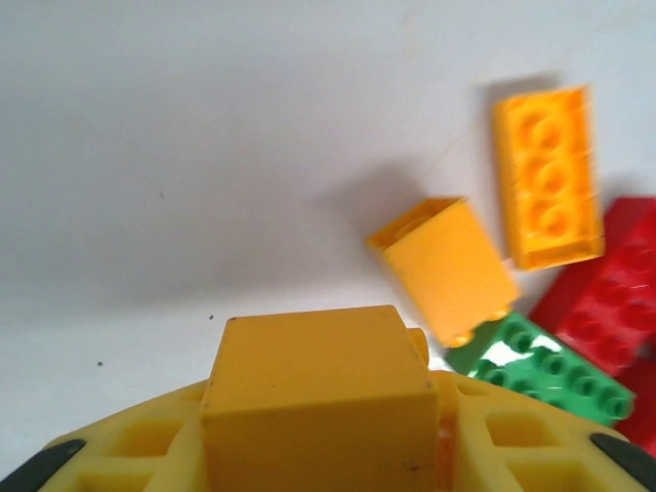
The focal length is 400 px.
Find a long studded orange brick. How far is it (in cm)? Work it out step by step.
Location: (545, 174)
Edges: (538, 91), (558, 265)
Size in the image = √((558 - 538)² + (265 - 91)²) = 175 px
Actual size ≈ 6.4 cm
Depth = focal length × actual size / size in the image = 400 × 6.4 / 175 = 14.6 cm
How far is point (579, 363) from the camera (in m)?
0.148
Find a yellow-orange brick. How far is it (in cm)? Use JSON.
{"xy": [318, 394], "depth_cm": 6.1}
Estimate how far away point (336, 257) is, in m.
0.153
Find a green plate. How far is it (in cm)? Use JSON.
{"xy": [543, 369], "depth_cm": 14.6}
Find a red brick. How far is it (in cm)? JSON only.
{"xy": [605, 297], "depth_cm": 14.8}
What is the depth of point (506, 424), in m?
0.067
